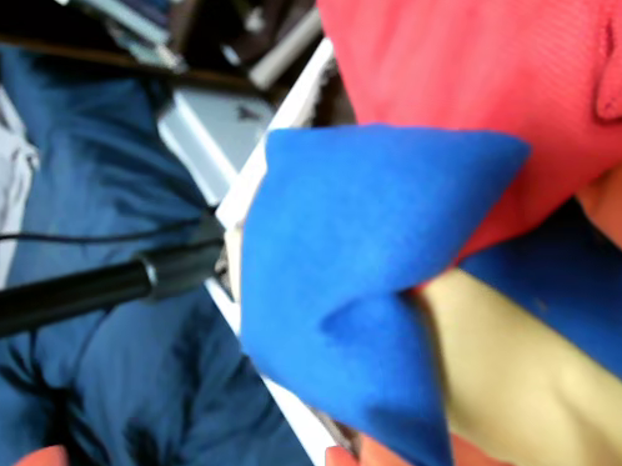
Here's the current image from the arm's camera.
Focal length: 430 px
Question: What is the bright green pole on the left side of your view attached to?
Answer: The pole is black, not green.

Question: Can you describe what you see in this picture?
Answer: I see a bright blue piece of fabric close up, with red, cream and dark blue material beside it, a white edge running diagonally, and a black pole and dark blue fabric on the left.

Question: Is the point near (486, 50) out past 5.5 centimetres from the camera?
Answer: yep

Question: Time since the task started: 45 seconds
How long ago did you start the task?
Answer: 45 seconds ago

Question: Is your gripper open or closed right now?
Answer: I can't tell for sure, because the fabric hides most of the gripper.

